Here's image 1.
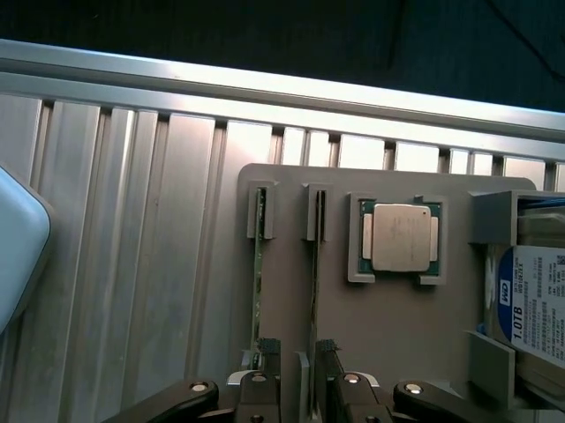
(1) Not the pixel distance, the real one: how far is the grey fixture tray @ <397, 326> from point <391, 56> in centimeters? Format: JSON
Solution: {"answer_cm": 109.4}
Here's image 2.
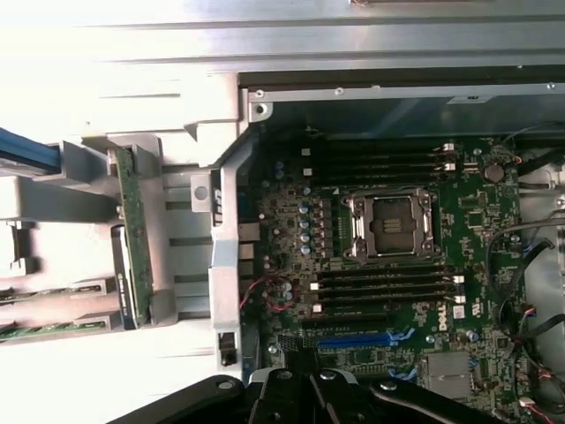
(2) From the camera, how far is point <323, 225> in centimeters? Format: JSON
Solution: {"answer_cm": 35.8}
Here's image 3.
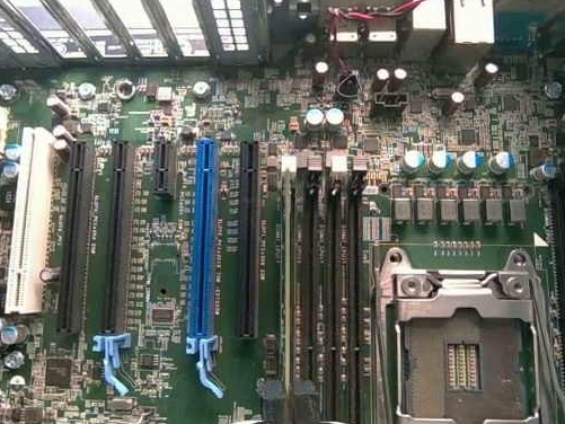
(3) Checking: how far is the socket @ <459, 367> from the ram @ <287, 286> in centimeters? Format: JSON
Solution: {"answer_cm": 8.3}
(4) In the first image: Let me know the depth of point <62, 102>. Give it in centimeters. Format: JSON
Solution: {"answer_cm": 23.7}
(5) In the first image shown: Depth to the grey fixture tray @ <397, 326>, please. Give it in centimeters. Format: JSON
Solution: {"answer_cm": 23.2}
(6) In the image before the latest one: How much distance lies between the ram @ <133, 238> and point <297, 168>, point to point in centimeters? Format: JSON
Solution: {"answer_cm": 17.3}
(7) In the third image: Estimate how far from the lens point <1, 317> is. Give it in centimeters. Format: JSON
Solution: {"answer_cm": 20.1}
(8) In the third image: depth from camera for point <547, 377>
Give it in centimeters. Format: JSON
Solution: {"answer_cm": 19.5}
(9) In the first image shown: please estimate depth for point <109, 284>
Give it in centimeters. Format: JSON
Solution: {"answer_cm": 23.4}
